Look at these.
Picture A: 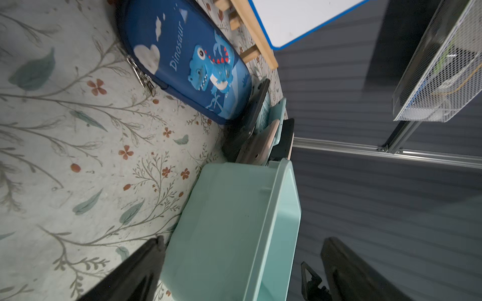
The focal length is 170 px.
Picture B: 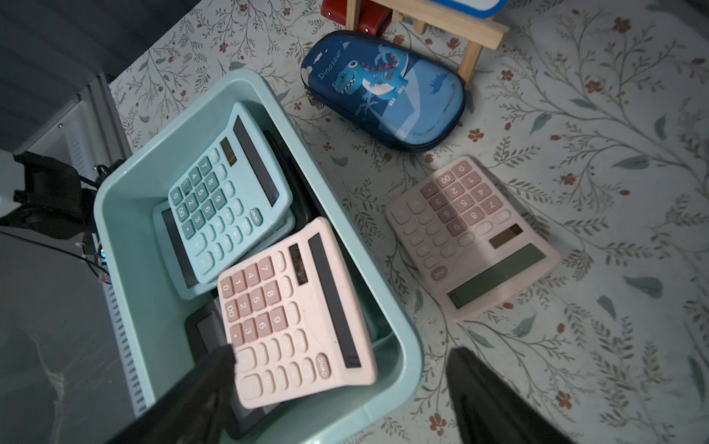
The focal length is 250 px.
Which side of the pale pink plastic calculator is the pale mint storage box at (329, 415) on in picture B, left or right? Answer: left
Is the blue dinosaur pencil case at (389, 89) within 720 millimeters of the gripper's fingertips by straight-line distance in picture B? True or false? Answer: true
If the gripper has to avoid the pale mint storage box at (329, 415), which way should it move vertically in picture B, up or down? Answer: up
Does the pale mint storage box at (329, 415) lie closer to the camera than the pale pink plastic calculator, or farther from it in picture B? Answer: closer
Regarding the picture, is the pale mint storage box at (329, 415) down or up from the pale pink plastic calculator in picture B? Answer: down
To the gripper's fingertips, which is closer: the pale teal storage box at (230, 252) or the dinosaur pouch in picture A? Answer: pale teal storage box
